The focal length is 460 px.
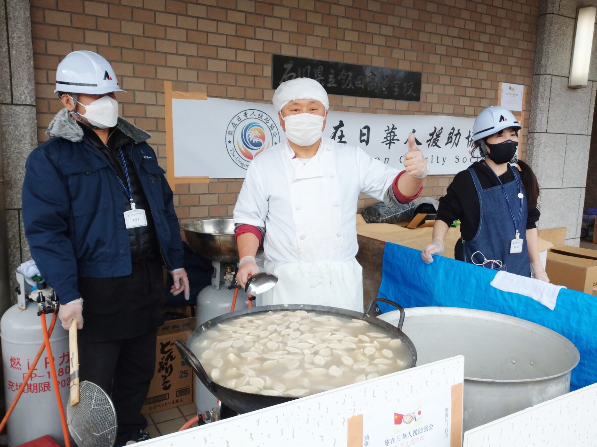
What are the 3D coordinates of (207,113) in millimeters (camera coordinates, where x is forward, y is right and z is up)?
(3760, -740, 893)

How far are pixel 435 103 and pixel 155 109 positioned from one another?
299 cm

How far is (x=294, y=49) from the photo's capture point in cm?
408

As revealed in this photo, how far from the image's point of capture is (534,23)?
18.5 ft

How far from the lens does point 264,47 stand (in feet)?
12.9

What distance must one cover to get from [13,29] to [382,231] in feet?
9.59

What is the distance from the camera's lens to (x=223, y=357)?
4.90ft

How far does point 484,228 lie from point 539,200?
11.5ft

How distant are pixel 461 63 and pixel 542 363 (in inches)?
169

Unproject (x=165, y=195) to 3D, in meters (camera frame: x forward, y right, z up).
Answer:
(2.69, -0.77, 0.16)

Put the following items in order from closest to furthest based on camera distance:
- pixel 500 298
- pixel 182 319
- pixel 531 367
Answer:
1. pixel 531 367
2. pixel 500 298
3. pixel 182 319

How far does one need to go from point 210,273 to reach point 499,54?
4265 mm

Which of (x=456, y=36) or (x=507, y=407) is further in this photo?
(x=456, y=36)

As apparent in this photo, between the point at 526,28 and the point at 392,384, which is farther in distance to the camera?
the point at 526,28

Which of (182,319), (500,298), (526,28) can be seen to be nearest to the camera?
(500,298)

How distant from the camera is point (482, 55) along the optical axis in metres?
5.30

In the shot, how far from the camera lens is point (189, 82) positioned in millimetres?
3652

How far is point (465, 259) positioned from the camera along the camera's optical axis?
269 centimetres

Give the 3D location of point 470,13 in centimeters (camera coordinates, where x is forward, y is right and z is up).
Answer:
(513, 189, 231)

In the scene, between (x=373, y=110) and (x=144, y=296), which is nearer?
(x=144, y=296)

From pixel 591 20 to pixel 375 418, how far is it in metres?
6.04

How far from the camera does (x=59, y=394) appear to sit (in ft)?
7.32

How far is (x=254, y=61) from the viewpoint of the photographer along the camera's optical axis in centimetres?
391
